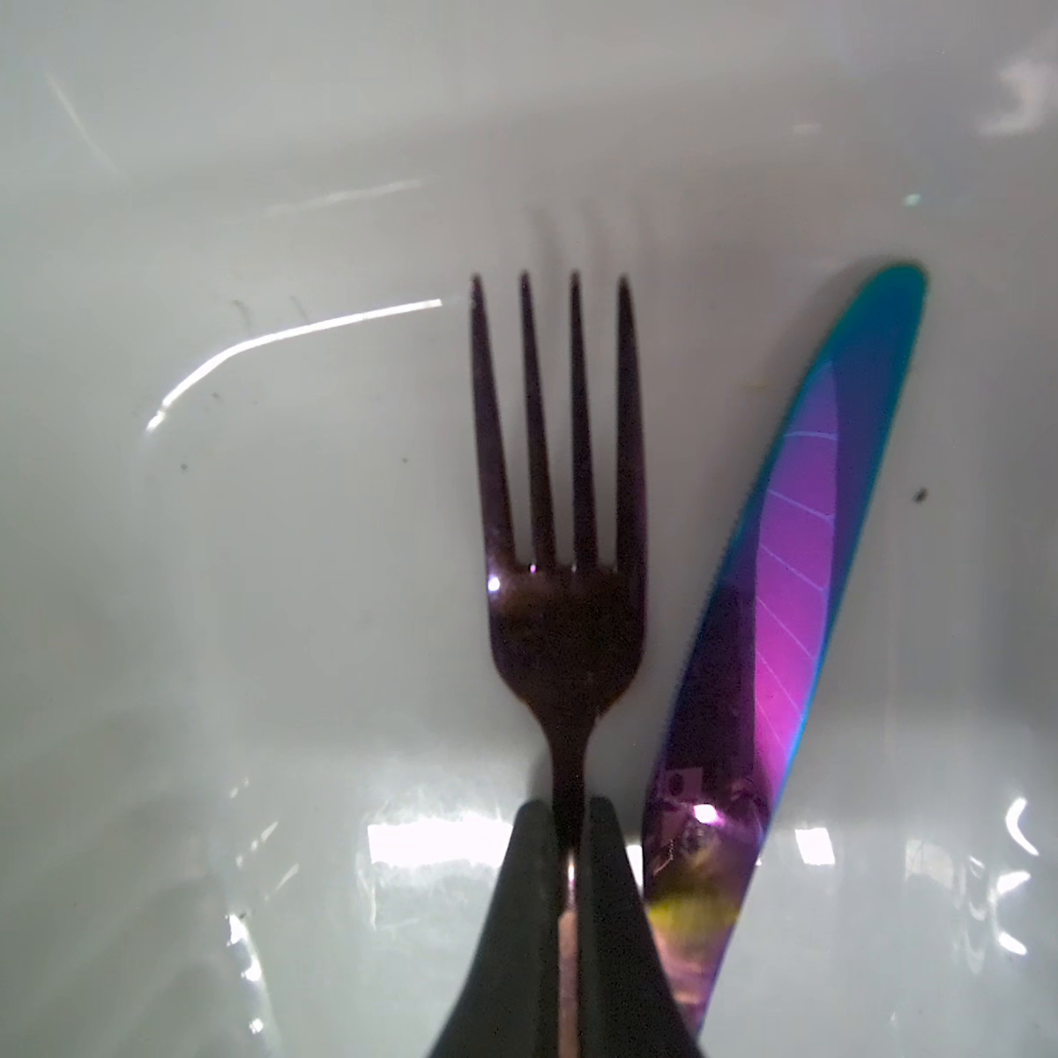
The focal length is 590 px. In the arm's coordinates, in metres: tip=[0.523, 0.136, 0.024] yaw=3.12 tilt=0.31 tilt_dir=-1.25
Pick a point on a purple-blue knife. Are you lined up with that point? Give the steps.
Purple-blue knife: at (792, 587)
Where the gripper would land: (565, 823)
Offset right in the picture ≈ 0.033 m
Offset up in the picture ≈ 0.041 m
Picture right, in the arm's axes = (cos(yaw), sin(yaw)) = (cos(3.12), sin(3.12)) = (-1.000, 0.022)
Picture up, in the arm's axes = (-sin(yaw), cos(yaw)) = (-0.022, -1.000)
Move = offset right × picture right + offset up × picture up = 0.033 × (-1.000, 0.022) + 0.041 × (-0.022, -1.000) = (-0.034, -0.040) m
Goal = tip + move = (0.523, 0.136) + (-0.034, -0.040) = (0.489, 0.096) m
Distance to move = √((-0.034)² + (-0.040)²) = 0.052 m
Lined up (within 0.02 m)? 0.052 ≥ 0.02, so no
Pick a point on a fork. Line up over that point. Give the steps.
Fork: at (567, 627)
Where the gripper would land: (565, 823)
Offset right in the picture ≈ 0.001 m
Offset up in the picture ≈ 0.034 m
Picture right, in the arm's axes = (cos(yaw), sin(yaw)) = (cos(3.12), sin(3.12)) = (-1.000, 0.022)
Picture up, in the arm's axes = (-sin(yaw), cos(yaw)) = (-0.022, -1.000)
Move = offset right × picture right + offset up × picture up = 0.001 × (-1.000, 0.022) + 0.034 × (-0.022, -1.000) = (-0.002, -0.034) m
Goal = tip + move = (0.523, 0.136) + (-0.002, -0.034) = (0.521, 0.102) m
Distance to move = √((-0.002)² + (-0.034)²) = 0.034 m
Lined up already (within 0.02 m)? 0.034 ≥ 0.02, so no
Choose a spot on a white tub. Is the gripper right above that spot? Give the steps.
White tub: at (57, 596)
Where the gripper would land: (565, 823)
Offset right in the picture ≈ -0.081 m
Offset up in the picture ≈ 0.036 m
Picture right, in the arm's axes = (cos(yaw), sin(yaw)) = (cos(3.12), sin(3.12)) = (-1.000, 0.022)
Picture up, in the arm's axes = (-sin(yaw), cos(yaw)) = (-0.022, -1.000)
Move = offset right × picture right + offset up × picture up = -0.081 × (-1.000, 0.022) + 0.036 × (-0.022, -1.000) = (0.080, -0.038) m
Goal = tip + move = (0.523, 0.136) + (0.080, -0.038) = (0.603, 0.098) m
Distance to move = √(0.080² + (-0.038)²) = 0.089 m
Lined up (within 0.02 m)? 0.089 ≥ 0.02, so no
